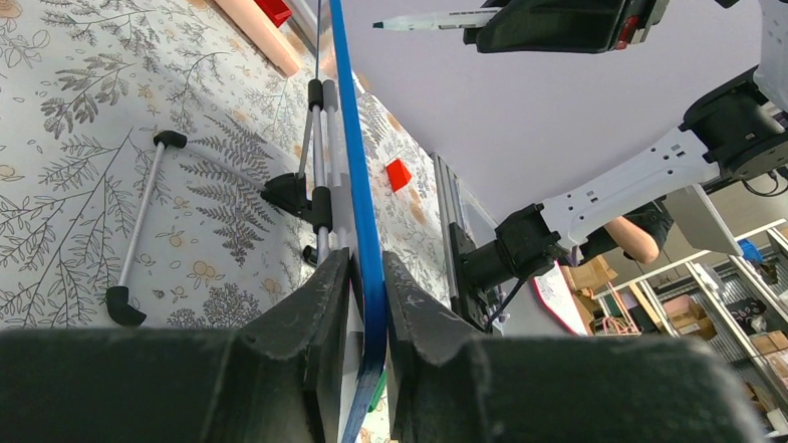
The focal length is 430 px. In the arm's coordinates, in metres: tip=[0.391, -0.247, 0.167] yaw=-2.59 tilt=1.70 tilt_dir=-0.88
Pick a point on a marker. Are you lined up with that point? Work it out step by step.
Marker: at (460, 20)
Going straight down, the gripper lands at: (139, 406)
Error right in the image ≈ 0.010 m
Error up in the image ≈ 0.154 m
Image right, in the arm's axes = (cos(yaw), sin(yaw)) = (cos(-2.59), sin(-2.59)) = (-0.852, -0.524)
Image up, in the arm's axes = (-sin(yaw), cos(yaw)) = (0.524, -0.852)
Move = error right × image right + error up × image up = 0.010 × (-0.852, -0.524) + 0.154 × (0.524, -0.852) = (0.072, -0.136) m
Goal = tip + move = (0.391, -0.247) + (0.072, -0.136) = (0.463, -0.383) m
Length of the move = √(0.072² + (-0.136)²) = 0.154 m
Lined up (within 0.02 m)? 0.154 ≥ 0.02, so no
